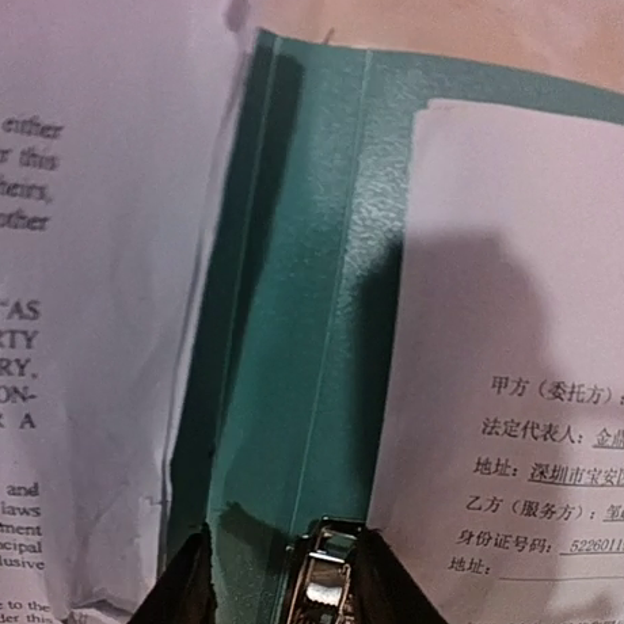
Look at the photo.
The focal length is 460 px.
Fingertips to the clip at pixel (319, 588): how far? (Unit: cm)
1.6 cm
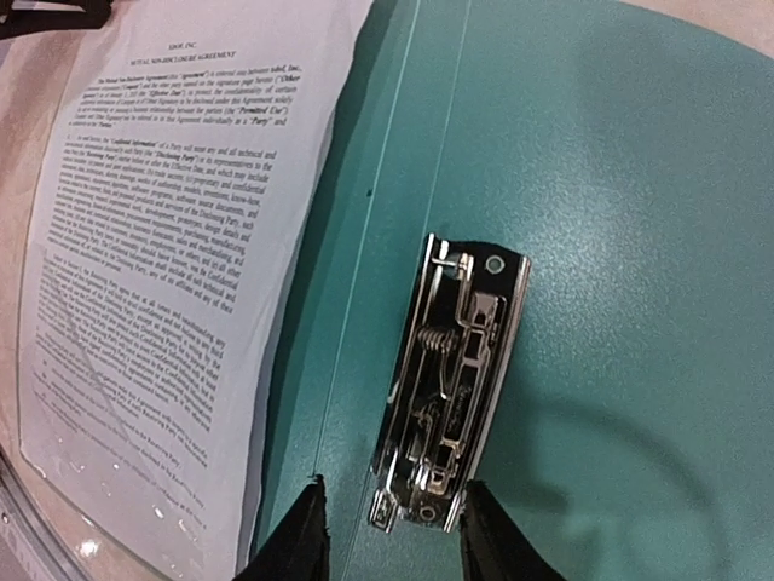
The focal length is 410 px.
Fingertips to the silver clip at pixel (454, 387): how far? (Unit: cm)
4.1 cm
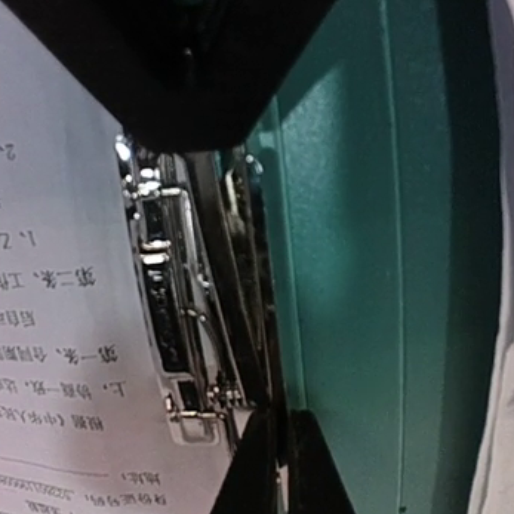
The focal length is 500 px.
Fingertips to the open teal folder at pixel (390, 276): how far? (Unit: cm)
4.1 cm
